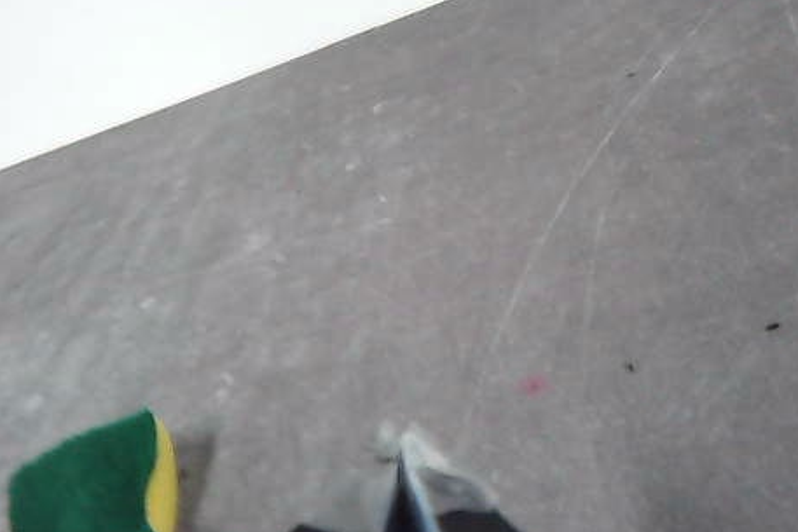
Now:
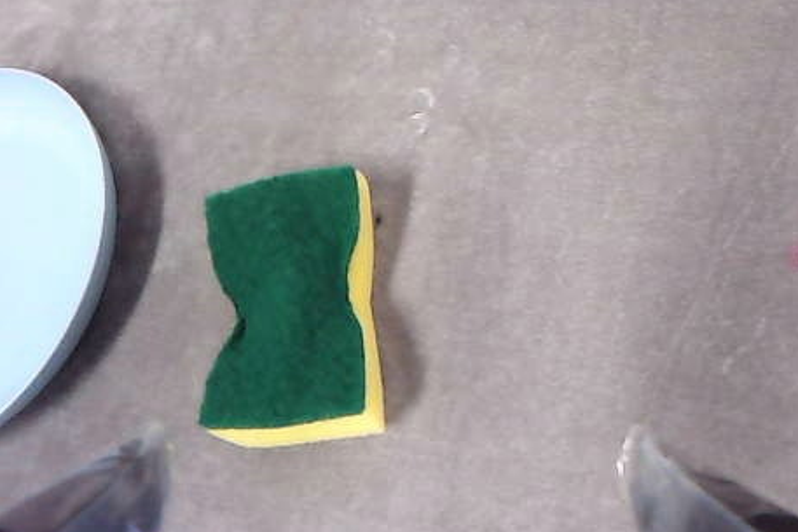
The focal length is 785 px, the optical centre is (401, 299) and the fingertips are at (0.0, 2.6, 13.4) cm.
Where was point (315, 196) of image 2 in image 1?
[114, 438]
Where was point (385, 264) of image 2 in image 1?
[189, 506]
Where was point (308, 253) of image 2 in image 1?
[104, 483]
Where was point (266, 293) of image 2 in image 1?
[59, 529]
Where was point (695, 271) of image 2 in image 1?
[456, 421]
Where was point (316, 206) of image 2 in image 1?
[115, 445]
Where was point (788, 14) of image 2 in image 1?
[484, 260]
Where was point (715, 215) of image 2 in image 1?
[462, 381]
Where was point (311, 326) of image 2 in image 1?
out of view
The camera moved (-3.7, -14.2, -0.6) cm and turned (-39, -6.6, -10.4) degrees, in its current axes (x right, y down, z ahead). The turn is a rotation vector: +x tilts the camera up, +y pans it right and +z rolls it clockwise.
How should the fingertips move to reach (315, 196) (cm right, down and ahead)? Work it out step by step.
Same point in image 1: (114, 438)
Lens distortion: small
With the camera's turn undone = (114, 438) rotated by (39, 6.6, 10.4) degrees = (213, -184)
Shift in y = -184 - 196 = -380 px
Pixels from centre = -184 - 299 = -483 px
Depth = (focal length × move down - pixels from centre × move ahead) / shift = (785 × (-14.2) - (-483) × (-0.6)) / (-380) = (-11147 - 289.8) / (-380) = -11436.8 / (-380) = 30.1 cm
Right of the camera = (x - centre x) × depth / focal length = (315 - 401) × 30.1 / 785 = -3.3 cm
Down from the camera = (y - centre y) × depth / focal length = (196 - 299) × 30.1 / 785 = -3.9 cm
From the fingertips = (right, down, depth) - fingertips = (-3.3, -3.9, 30.1) - (0.0, 2.6, 13.4) = (-3.3, -6.5, 16.7) cm
Would the fingertips close on that exact spot? no
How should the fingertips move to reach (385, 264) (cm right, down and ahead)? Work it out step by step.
Same point in image 1: (189, 506)
Lens distortion: small
With the camera's turn undone = (189, 506) rotated by (39, 6.6, 10.4) degrees = (291, -87)
Shift in y = -87 - 264 = -351 px
Pixels from centre = -87 - 299 = -386 px
Depth = (focal length × move down - pixels from centre × move ahead) / shift = (785 × (-14.2) - (-386) × (-0.6)) / (-351) = (-11147 - 231.6) / (-351) = -11378.6 / (-351) = 32.4 cm
Right of the camera = (x - centre x) × depth / focal length = (385 - 401) × 32.4 / 785 = -0.7 cm
Down from the camera = (y - centre y) × depth / focal length = (264 - 299) × 32.4 / 785 = -1.4 cm
From the fingertips = (right, down, depth) - fingertips = (-0.7, -1.4, 32.4) - (0.0, 2.6, 13.4) = (-0.7, -4.0, 19.0) cm
Would the fingertips close on that exact spot? no
